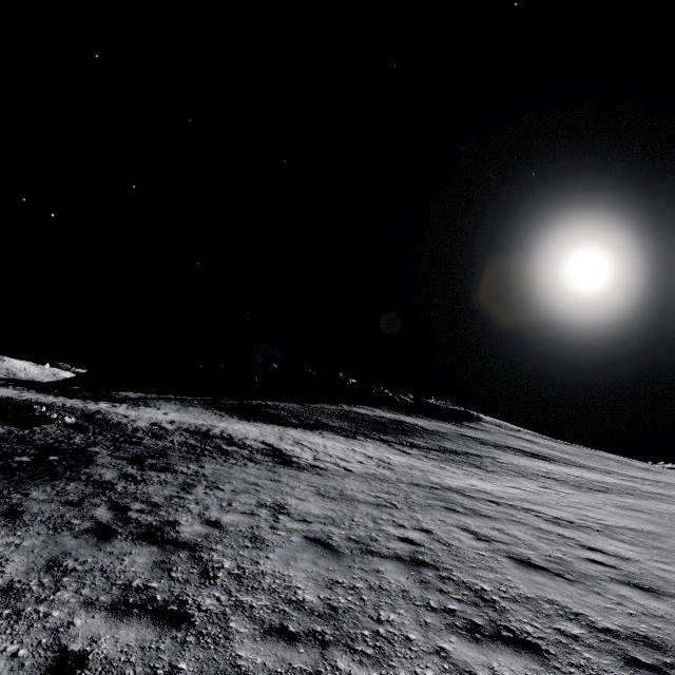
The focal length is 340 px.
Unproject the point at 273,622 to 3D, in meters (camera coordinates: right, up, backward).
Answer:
(-0.75, -3.36, -3.97)

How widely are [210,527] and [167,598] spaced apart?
2678 mm

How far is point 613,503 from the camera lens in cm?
1686

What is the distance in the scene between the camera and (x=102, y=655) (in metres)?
3.29

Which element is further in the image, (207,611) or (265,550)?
(265,550)

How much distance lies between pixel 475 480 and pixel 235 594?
59.3ft

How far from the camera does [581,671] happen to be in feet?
11.9

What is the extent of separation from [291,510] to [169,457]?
8.84m

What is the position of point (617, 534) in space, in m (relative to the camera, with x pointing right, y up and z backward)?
(8.39, -5.90, -10.12)

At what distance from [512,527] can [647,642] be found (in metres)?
5.23

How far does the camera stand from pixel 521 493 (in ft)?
54.0

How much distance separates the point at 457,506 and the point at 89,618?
10323 millimetres

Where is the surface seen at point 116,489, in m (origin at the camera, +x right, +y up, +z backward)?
(-6.05, -4.17, -9.24)

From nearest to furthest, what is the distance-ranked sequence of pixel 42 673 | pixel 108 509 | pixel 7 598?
1. pixel 42 673
2. pixel 7 598
3. pixel 108 509

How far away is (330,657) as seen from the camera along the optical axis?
11.4 ft

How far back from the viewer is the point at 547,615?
4723 millimetres

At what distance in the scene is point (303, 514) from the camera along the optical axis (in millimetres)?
8336

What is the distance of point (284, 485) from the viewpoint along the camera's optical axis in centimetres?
1136

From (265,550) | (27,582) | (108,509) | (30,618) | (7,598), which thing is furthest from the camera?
(108,509)

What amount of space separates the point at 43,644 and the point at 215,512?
467 centimetres

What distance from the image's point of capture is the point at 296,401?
194 ft

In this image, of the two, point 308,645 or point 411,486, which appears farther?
point 411,486

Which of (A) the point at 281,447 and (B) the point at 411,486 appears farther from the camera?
(A) the point at 281,447
